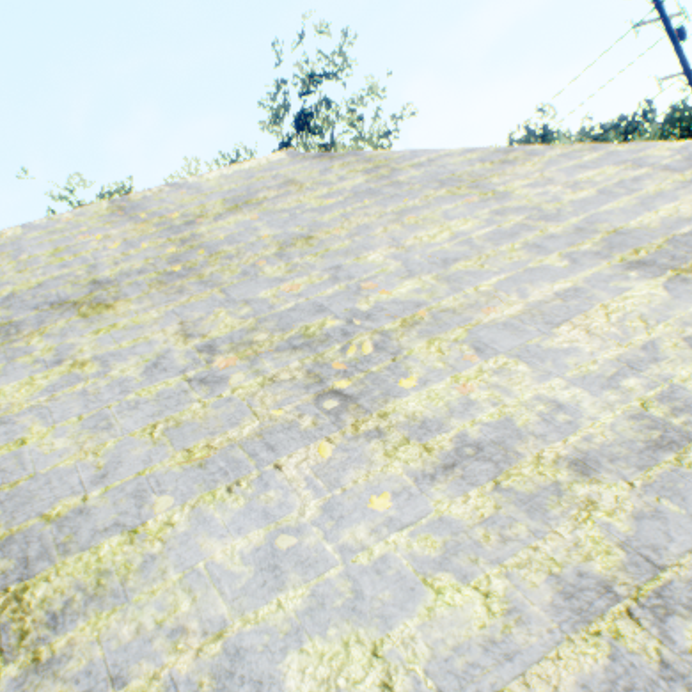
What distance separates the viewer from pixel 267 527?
2.37 meters

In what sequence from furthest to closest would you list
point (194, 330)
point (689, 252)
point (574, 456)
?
point (689, 252) > point (194, 330) > point (574, 456)

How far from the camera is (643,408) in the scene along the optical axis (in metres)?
2.85

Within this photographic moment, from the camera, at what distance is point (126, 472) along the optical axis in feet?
8.96

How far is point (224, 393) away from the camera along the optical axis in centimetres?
326

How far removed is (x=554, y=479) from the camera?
249 cm

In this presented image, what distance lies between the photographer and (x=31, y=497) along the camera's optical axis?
262 centimetres

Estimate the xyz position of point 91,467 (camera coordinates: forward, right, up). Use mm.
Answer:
(2783, -1318, -631)

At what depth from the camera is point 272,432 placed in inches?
115

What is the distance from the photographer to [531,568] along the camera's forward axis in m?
2.11

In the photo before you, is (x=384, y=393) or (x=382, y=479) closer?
(x=382, y=479)

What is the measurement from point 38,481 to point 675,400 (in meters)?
3.20

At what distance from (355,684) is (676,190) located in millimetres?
5044

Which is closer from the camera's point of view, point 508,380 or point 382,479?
point 382,479

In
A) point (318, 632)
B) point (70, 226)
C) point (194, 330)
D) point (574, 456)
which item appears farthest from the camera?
point (70, 226)

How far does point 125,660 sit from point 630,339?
305 cm

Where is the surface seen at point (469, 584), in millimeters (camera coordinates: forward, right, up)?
(2069, 456, -896)

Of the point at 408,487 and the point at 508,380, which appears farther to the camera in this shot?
the point at 508,380

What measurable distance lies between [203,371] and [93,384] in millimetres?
708

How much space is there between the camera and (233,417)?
10.0 feet

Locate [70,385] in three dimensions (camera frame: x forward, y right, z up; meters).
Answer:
(3.46, -1.75, -0.26)

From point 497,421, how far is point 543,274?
1686mm

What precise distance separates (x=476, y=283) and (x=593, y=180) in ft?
7.67
